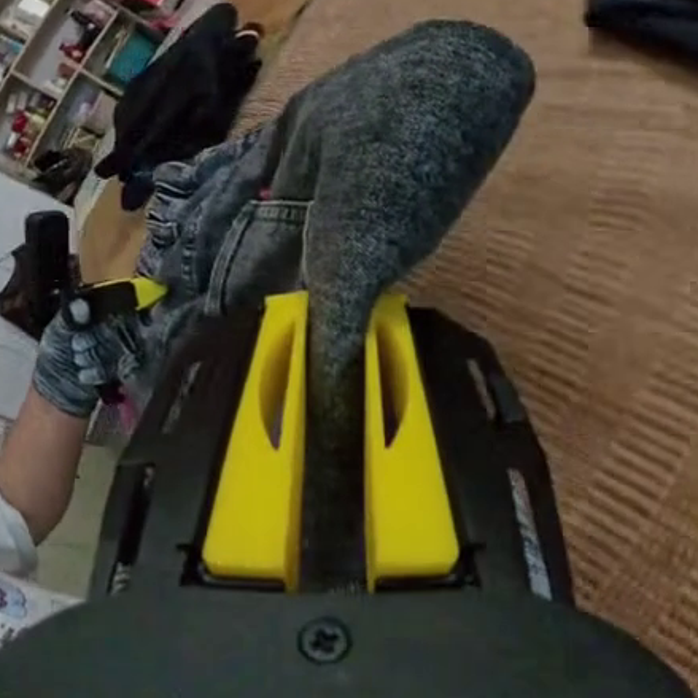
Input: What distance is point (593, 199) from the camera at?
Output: 23.7 centimetres
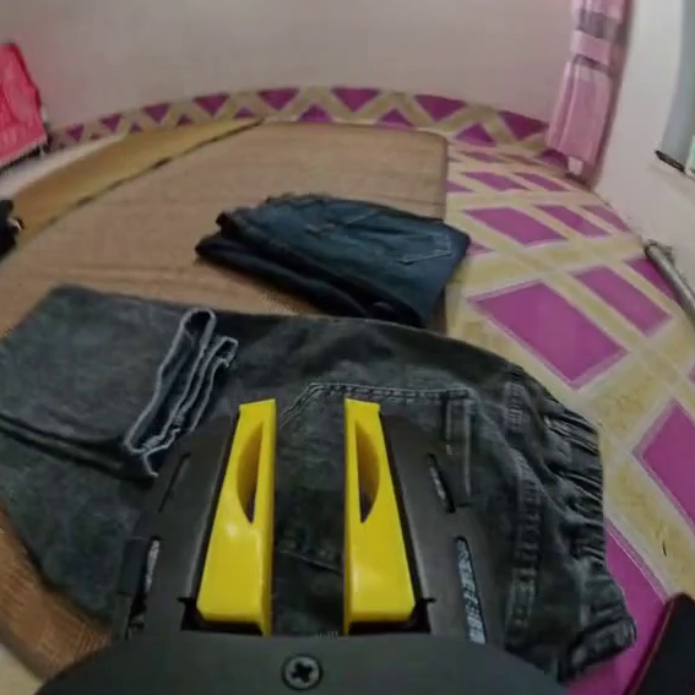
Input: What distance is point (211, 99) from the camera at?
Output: 174.2 centimetres
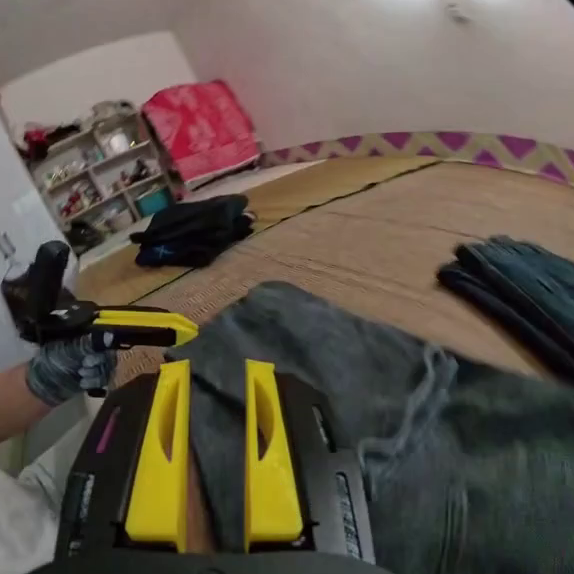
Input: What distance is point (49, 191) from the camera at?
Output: 216.0 centimetres
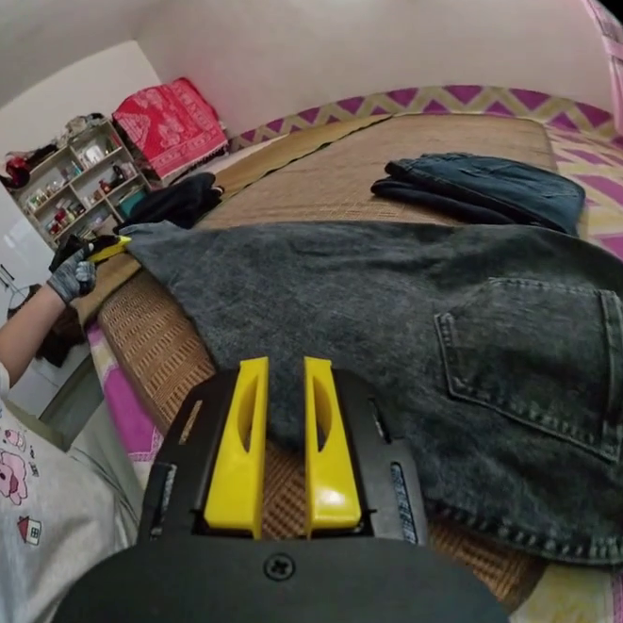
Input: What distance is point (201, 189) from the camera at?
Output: 81.2 centimetres
